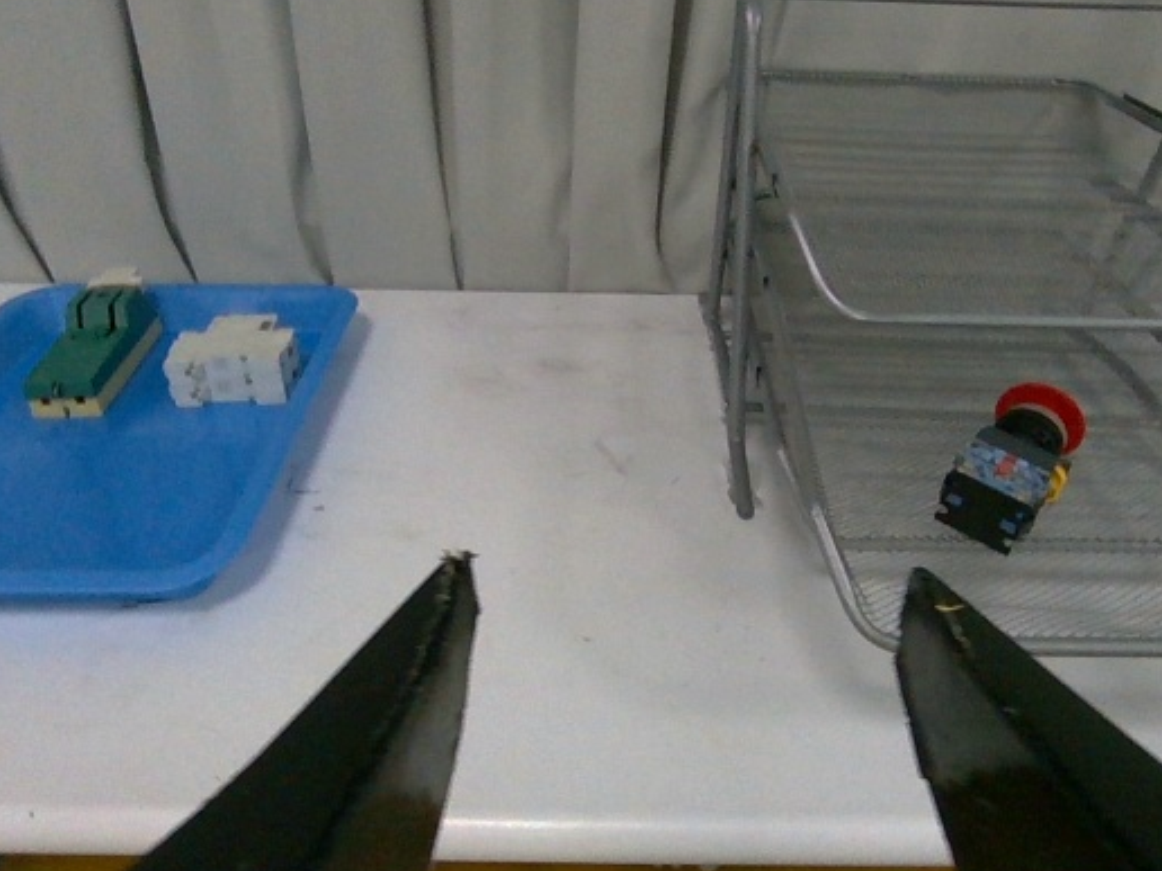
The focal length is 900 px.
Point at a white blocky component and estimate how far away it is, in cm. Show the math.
Position in the image: (233, 363)
Endpoints: (165, 361), (297, 357)
Apparent size = sqrt((297 - 165)**2 + (361 - 357)**2) = 132 px
Actual size ~ 8.4 cm
Depth = focal length * actual size / apparent size = 900 * 8.4 / 132 = 57.3 cm
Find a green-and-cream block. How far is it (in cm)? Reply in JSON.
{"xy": [91, 352], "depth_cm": 60.6}
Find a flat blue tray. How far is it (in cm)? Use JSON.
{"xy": [7, 496], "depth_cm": 52.0}
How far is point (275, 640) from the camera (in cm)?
42.6
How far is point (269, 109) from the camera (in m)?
0.65
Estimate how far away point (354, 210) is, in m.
0.69
